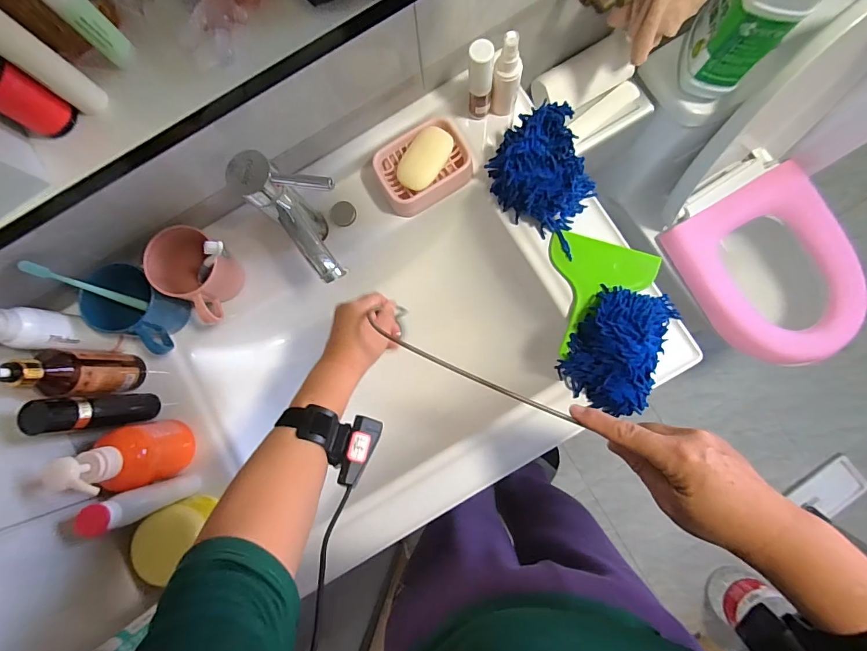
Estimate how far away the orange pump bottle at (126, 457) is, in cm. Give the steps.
Edges: (40, 483), (196, 439)
True size ≈ 18.7 cm
Size in the image = √((196 − 40)² + (483 − 439)²) = 162 px
Focal length ≈ 410 px
Depth = focal length × true size ÷ size in the image = 410 × 18.7 ÷ 162 = 47.3 cm
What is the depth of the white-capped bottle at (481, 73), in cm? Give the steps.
Edges: (481, 38), (481, 118)
True size ≈ 10.0 cm
Size in the image = 118 − 38 = 80 px
Depth = focal length × true size ÷ size in the image = 410 × 10.0 ÷ 80 = 51.2 cm
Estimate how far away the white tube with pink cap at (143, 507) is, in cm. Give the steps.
Edges: (72, 528), (201, 480)
True size ≈ 15.6 cm
Size in the image = √((201 − 72)² + (528 − 480)²) = 138 px
Depth = focal length × true size ÷ size in the image = 410 × 15.6 ÷ 138 = 46.3 cm
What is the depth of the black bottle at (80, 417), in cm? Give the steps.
Edges: (16, 419), (161, 404)
True size ≈ 17.7 cm
Size in the image = √((161 − 16)² + (419 − 404)²) = 146 px
Depth = focal length × true size ÷ size in the image = 410 × 17.7 ÷ 146 = 49.7 cm
